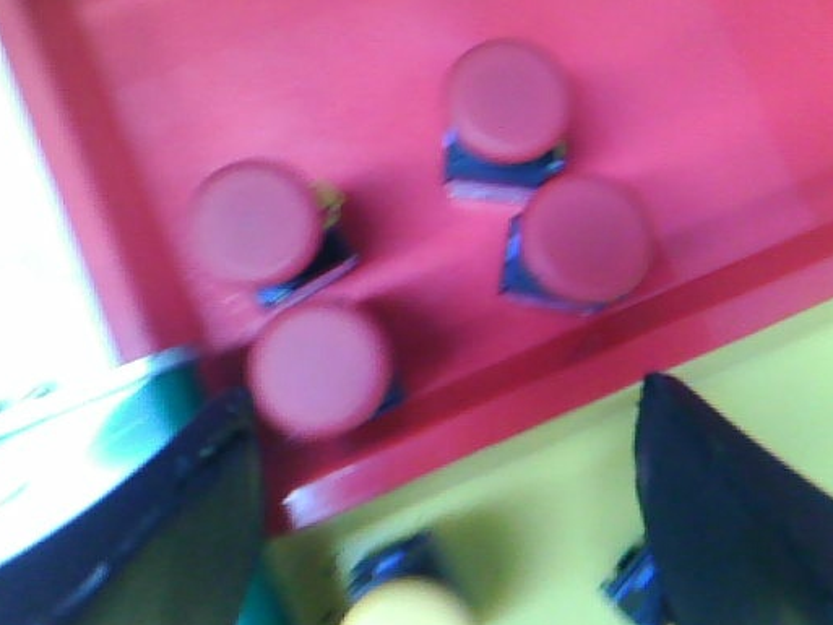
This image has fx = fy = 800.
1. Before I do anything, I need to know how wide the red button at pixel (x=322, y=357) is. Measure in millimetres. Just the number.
40
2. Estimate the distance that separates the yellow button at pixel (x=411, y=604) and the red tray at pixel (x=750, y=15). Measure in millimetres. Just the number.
253
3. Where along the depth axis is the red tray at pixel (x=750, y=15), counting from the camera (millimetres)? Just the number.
324
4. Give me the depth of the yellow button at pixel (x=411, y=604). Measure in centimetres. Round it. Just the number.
21
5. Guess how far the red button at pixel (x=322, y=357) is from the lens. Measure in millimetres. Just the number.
219
